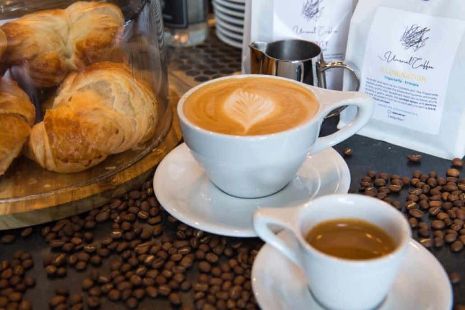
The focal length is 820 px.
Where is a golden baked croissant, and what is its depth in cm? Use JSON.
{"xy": [93, 118], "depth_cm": 65.0}
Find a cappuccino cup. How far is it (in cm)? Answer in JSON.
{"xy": [261, 128], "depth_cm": 60.6}
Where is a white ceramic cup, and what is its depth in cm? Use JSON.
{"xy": [268, 150], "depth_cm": 59.2}
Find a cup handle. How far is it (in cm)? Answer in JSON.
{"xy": [339, 102], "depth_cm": 62.2}
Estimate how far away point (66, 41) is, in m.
0.683
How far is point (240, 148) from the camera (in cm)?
58.9
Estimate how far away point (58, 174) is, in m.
0.673
